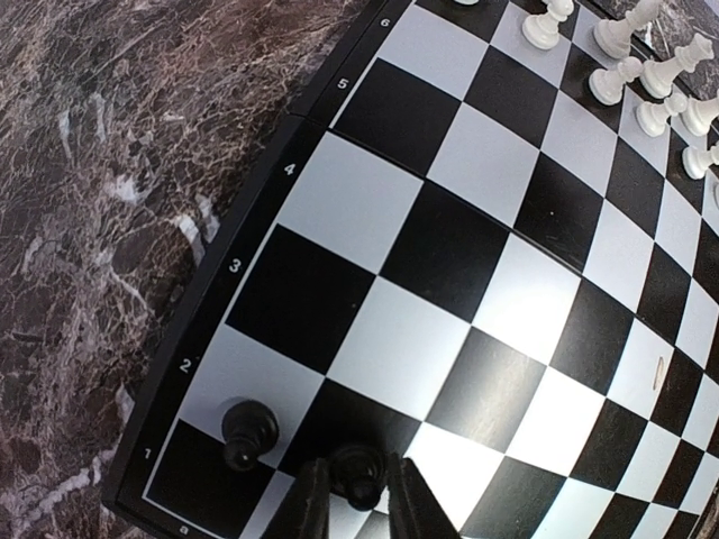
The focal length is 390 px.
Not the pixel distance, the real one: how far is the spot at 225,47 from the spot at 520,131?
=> 11.3 centimeters
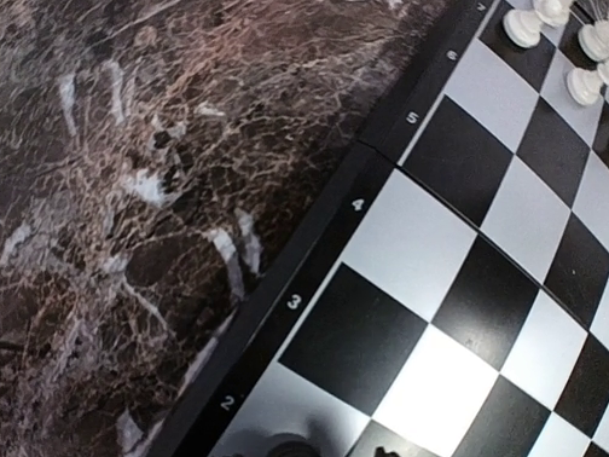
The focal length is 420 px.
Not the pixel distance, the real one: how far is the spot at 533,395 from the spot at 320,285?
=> 8.4 centimeters
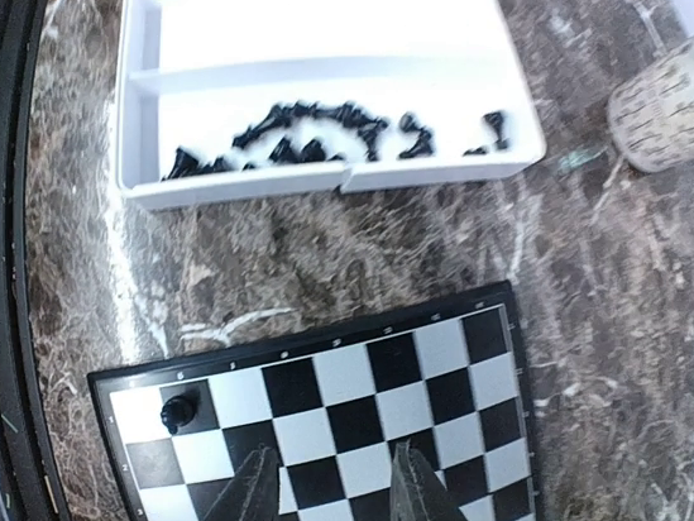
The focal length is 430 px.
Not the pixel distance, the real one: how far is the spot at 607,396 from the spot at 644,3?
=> 44.5 centimeters
